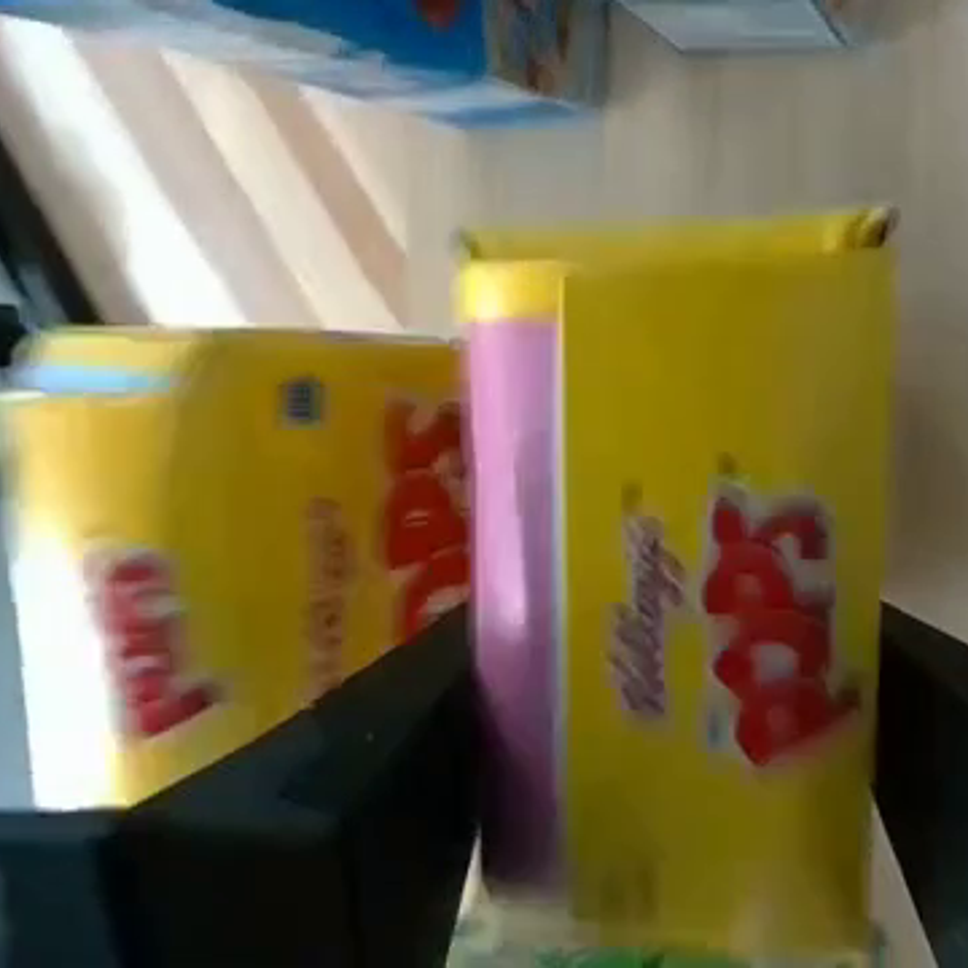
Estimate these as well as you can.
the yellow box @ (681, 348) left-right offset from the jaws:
Left 0.003 metres
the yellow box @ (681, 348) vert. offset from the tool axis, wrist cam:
Up 0.041 metres
